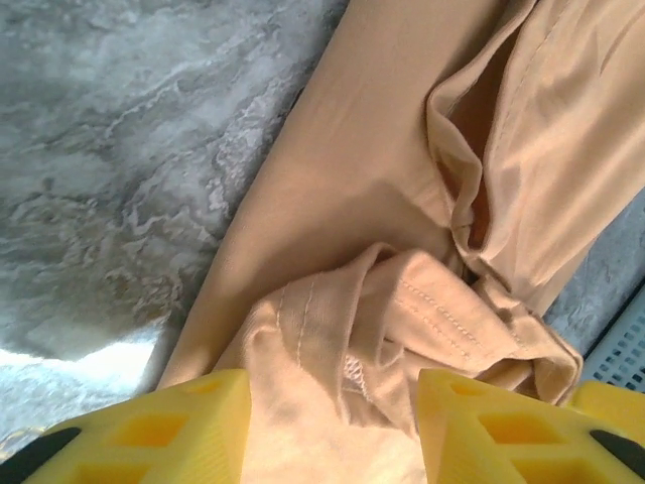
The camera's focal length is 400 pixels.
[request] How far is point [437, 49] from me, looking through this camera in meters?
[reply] It's roughly 0.101 meters from the lens.
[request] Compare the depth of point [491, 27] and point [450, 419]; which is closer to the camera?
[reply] Point [450, 419], by the look of it.
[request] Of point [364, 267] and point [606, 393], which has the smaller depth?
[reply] Point [364, 267] is nearer.
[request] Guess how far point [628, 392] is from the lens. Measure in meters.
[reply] About 0.167 meters from the camera.
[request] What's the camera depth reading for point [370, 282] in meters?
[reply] 0.111 meters, roughly.
